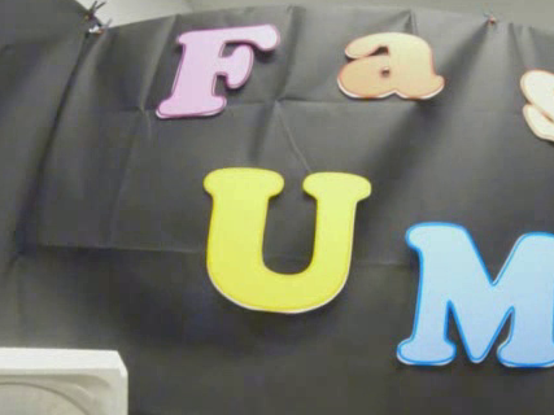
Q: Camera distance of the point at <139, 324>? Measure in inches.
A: 33.8
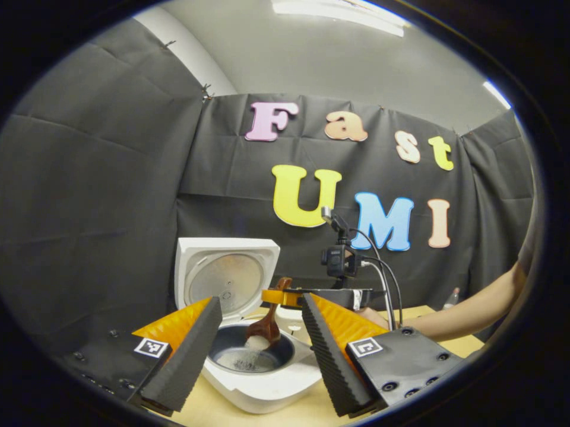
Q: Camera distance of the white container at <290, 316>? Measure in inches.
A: 20.2
